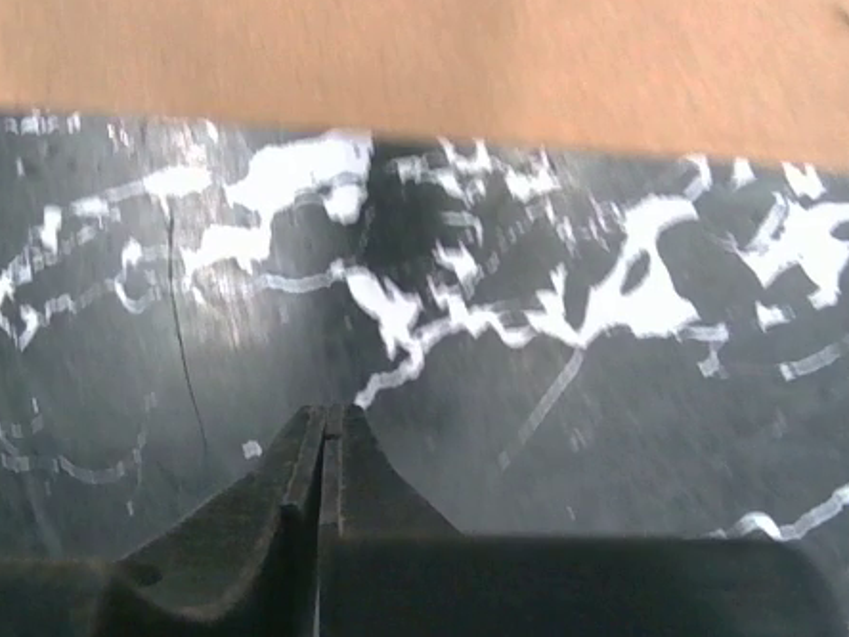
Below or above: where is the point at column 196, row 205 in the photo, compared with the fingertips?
above

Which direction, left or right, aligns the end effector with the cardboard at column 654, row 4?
right

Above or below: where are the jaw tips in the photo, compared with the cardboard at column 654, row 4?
below

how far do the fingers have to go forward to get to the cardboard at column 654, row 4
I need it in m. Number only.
0.011

